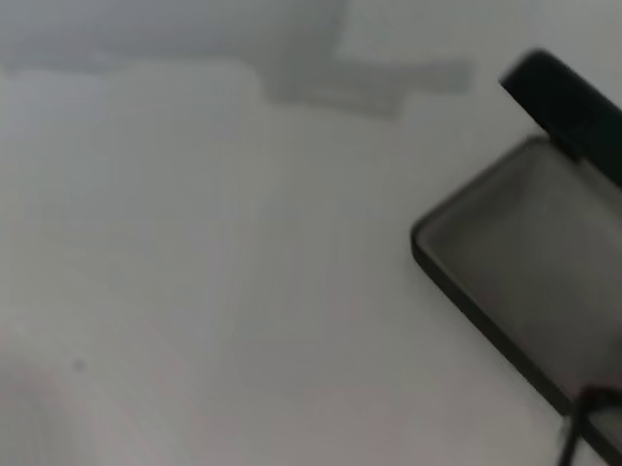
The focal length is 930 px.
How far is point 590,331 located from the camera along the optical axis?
1.041ft

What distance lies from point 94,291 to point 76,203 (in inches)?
1.54

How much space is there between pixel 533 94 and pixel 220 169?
0.14 m

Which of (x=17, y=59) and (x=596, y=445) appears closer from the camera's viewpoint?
(x=596, y=445)

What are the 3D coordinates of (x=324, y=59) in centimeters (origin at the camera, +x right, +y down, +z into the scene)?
(0.6, -7.2, 38.4)

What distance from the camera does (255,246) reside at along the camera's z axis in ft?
1.15

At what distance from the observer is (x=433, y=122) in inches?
14.39

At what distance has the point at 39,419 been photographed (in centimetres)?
33.4

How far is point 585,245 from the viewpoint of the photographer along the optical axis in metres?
0.33

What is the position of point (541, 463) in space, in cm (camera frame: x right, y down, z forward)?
(7.6, 7.6, 31.0)

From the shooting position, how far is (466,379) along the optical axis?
1.062 ft

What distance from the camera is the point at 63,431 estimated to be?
0.33 meters

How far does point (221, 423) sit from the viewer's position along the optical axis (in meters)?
0.33

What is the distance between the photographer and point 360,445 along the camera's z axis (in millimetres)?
318

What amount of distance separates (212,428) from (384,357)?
65 millimetres

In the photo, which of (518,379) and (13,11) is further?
(13,11)

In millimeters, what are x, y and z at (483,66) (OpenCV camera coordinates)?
(70, -67, 374)

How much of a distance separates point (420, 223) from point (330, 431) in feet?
0.27

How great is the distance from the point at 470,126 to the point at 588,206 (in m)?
0.06

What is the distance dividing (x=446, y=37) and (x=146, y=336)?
0.17 meters
